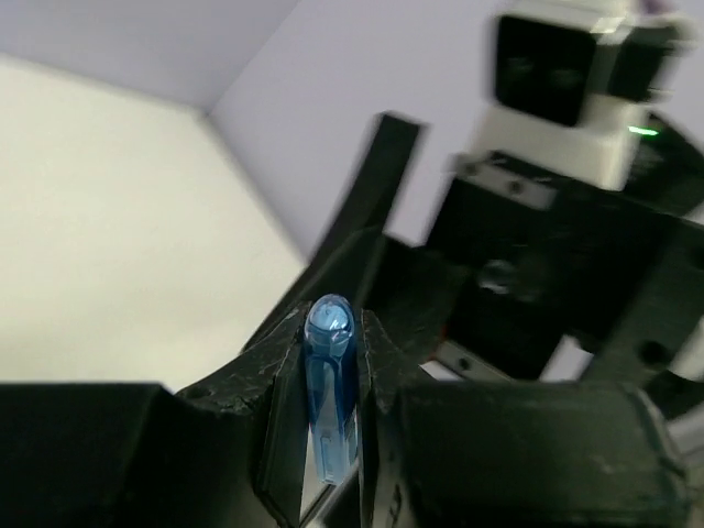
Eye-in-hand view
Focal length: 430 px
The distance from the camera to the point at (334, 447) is 5 inches.
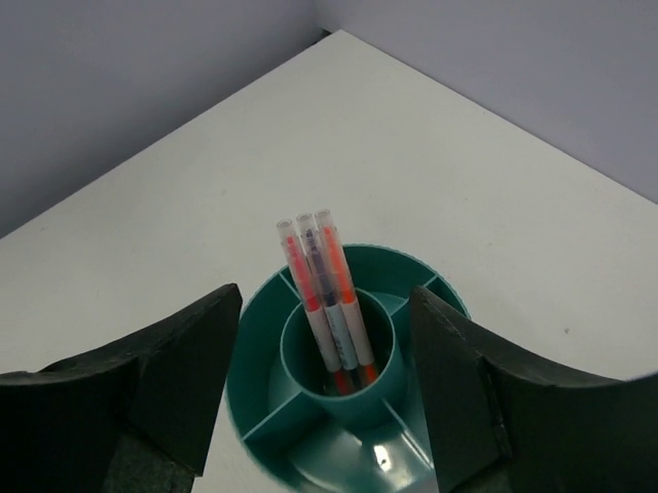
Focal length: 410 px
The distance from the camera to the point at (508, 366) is 3 inches.
